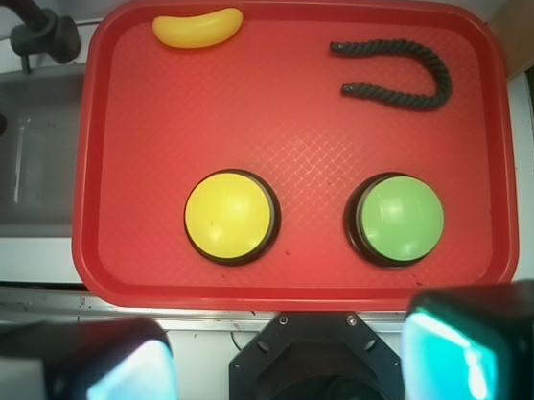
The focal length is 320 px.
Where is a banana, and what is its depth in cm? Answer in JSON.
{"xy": [198, 29], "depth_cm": 28.9}
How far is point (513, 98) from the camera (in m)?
0.317
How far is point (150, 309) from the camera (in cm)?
28.6
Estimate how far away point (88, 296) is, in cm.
29.3
